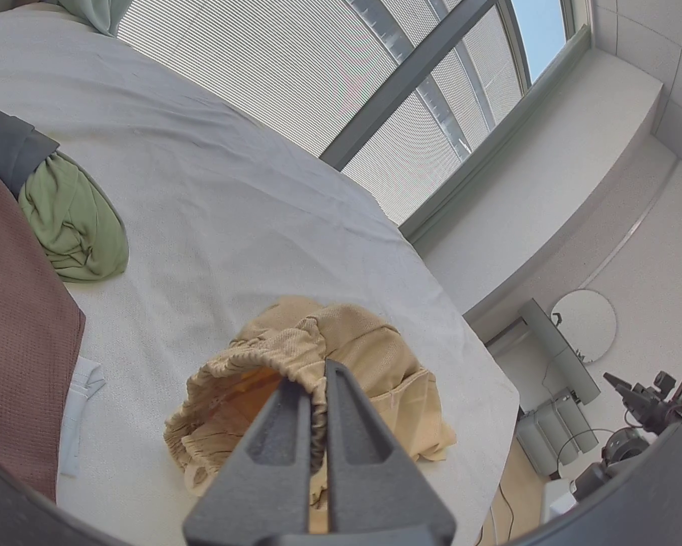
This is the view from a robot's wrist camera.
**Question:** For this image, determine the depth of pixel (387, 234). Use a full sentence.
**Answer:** Pixel (387, 234) sits 1.18 m from the camera.

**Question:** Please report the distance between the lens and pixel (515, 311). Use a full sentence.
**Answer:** As far as I can tell, pixel (515, 311) is 2.25 m from the camera.

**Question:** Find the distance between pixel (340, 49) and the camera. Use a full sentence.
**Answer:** Measured from the camera, pixel (340, 49) is 1.00 m away.

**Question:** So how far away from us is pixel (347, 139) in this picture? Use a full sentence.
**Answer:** Pixel (347, 139) is at a depth of 1.41 m.

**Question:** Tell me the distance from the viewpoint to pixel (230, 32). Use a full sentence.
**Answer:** Along the camera's viewing axis, pixel (230, 32) is 0.72 m out.

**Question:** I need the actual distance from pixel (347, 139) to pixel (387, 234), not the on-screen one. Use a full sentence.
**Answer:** Pixel (347, 139) and pixel (387, 234) are 0.67 m apart.

